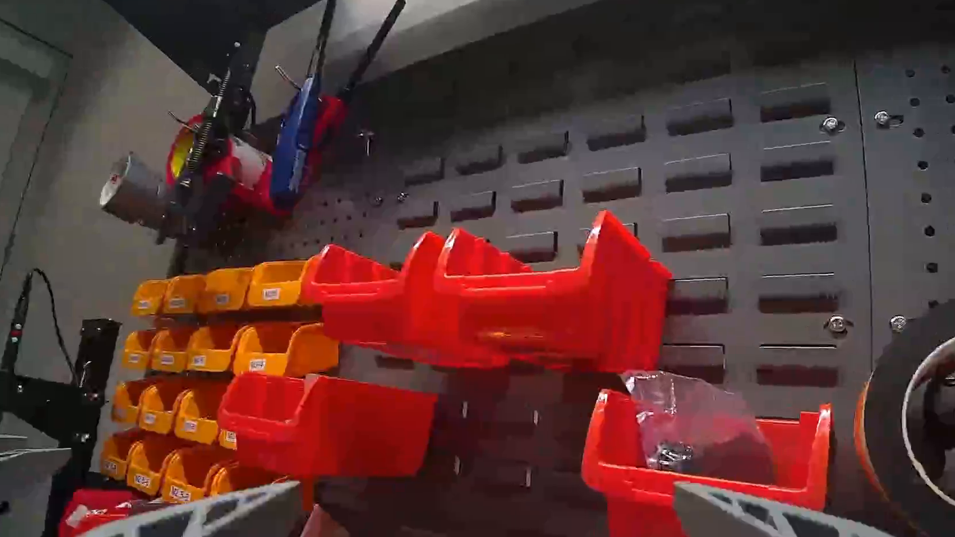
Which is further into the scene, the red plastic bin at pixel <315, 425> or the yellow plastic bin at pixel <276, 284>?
the yellow plastic bin

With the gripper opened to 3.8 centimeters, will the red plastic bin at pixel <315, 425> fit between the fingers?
no

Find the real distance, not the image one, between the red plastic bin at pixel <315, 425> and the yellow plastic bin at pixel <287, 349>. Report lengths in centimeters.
24.7 centimeters

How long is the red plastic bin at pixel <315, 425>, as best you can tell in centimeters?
17.4 centimeters

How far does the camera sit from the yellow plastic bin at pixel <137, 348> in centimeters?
75.9 centimeters

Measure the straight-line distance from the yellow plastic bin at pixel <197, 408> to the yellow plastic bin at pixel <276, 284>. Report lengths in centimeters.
20.2 centimeters

